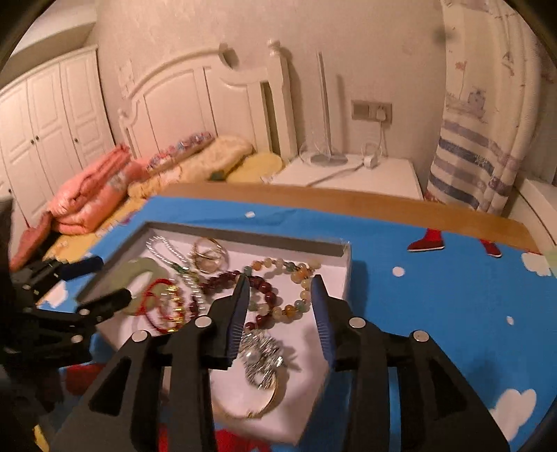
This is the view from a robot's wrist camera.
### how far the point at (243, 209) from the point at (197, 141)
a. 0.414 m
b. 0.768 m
b.

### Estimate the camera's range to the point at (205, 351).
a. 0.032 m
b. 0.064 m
b.

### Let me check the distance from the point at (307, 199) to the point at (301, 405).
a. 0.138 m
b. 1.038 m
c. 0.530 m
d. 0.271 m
d.

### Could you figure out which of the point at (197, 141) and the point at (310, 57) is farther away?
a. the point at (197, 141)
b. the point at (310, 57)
a.

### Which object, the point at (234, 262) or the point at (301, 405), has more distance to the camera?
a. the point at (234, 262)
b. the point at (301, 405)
a.

